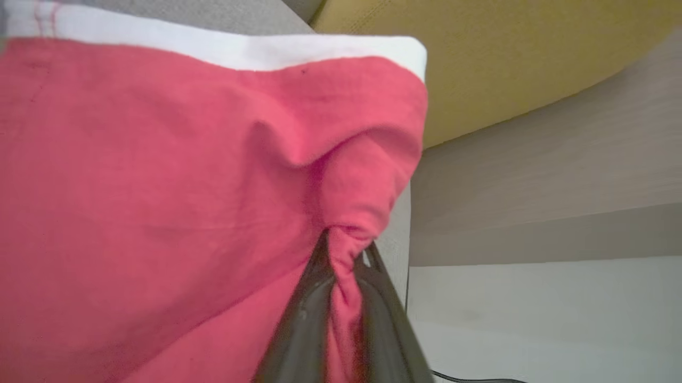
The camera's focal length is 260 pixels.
Question: Tell me which of the point at (477, 155) and the point at (538, 99) is more distant from the lens. Use a full sentence.
Answer: Measured from the camera, the farther of the point at (477, 155) and the point at (538, 99) is the point at (477, 155).

Question: between the point at (527, 117) and the point at (610, 180) which is further from camera
Use a full sentence.
Answer: Of the point at (527, 117) and the point at (610, 180), the more distant from the viewpoint is the point at (527, 117).

Question: Given 95 centimetres, is the point at (555, 334) nearer the camera than that?
Answer: yes

